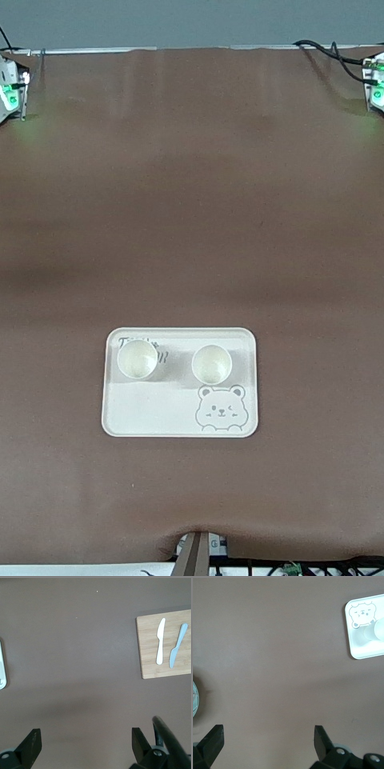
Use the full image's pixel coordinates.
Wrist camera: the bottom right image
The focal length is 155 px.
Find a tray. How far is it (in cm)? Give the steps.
Location: (372, 647)
Edges: (372, 596), (383, 654)
Apparent span = √((383 - 372)² + (654 - 596)²) = 59 px
Real span ≈ 22.1 cm
Depth = focal length × real span / apparent span = 155 × 22.1 / 59 = 58.1 cm
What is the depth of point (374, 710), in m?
0.620
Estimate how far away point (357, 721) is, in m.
0.624
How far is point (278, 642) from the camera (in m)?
0.589
